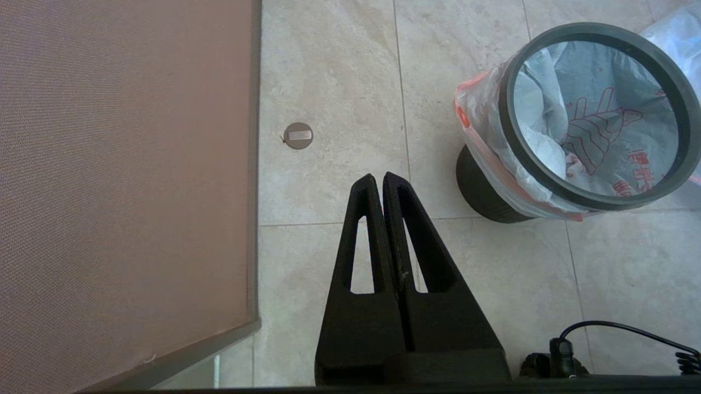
Measure how far the spot at (644, 284) and the spot at (355, 126) are from each other. Report lengths in centimetres. Answer in JSON.
=> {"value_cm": 64.9}
Distance of the spot at (321, 116) from the lens (centimetres)? Answer in JSON.
=> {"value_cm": 75.7}
Checking: how far is the spot at (268, 104) from my camera right now (centimetres)? Answer in JSON.
=> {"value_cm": 76.0}
Checking: how far is the spot at (644, 284) from my camera right now (centimetres)? Answer in JSON.
=> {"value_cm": 68.5}
